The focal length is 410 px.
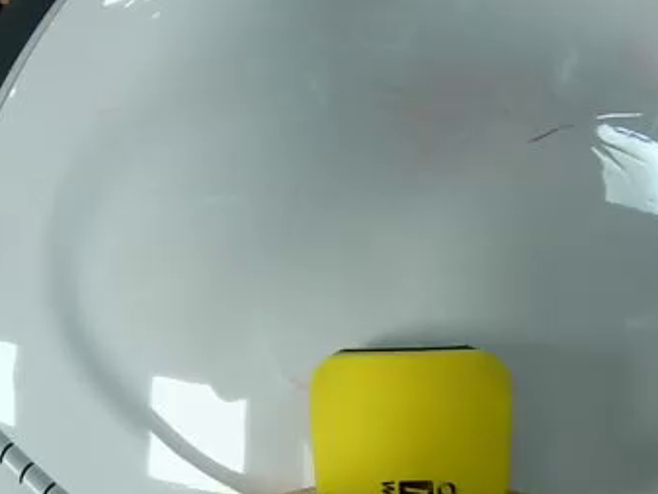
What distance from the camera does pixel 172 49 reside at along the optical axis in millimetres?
189

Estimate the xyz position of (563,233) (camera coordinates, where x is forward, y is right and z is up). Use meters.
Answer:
(0.138, 0.088, 0.008)

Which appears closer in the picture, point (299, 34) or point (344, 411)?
point (344, 411)

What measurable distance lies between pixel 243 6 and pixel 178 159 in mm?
96

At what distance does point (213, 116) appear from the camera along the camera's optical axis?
17.0 cm

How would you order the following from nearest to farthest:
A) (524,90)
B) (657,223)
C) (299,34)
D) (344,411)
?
(344,411), (657,223), (524,90), (299,34)

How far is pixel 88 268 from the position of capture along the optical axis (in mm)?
157

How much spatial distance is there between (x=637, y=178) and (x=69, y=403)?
0.263 metres

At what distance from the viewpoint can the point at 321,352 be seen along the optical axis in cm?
13.6

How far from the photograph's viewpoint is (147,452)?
13.2cm

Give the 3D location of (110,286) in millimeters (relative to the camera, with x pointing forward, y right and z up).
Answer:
(153, -91, -12)

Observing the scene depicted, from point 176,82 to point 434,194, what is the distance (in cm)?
13.4

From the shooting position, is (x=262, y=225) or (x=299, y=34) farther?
(x=299, y=34)

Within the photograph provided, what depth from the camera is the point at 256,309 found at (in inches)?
5.62

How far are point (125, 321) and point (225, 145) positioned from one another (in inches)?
3.14

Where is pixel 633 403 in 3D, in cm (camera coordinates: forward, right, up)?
(11.5, 11.4, -5.6)

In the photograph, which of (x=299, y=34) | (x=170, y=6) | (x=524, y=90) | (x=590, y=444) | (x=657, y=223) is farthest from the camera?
(x=170, y=6)

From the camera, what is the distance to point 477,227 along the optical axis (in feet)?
0.467

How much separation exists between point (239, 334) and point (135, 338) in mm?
45

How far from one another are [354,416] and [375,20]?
17.6 cm

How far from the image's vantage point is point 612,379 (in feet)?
0.392

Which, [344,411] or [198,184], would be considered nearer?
[344,411]

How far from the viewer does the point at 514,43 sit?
0.553 ft
